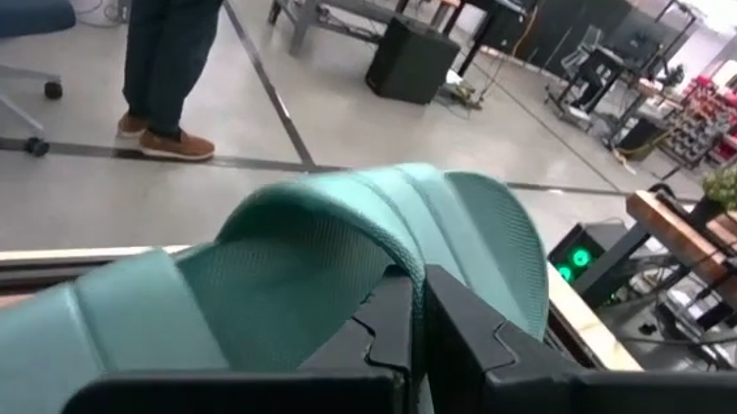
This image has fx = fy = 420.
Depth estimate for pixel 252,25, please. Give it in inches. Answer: 131.8 in.
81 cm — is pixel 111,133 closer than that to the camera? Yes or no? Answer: No.
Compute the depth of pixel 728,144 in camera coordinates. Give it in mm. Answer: 5211 mm.
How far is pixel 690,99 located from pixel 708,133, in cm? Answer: 50.2 cm.
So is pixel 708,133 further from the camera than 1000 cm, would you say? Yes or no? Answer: No.
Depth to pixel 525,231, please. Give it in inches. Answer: 5.6 in.
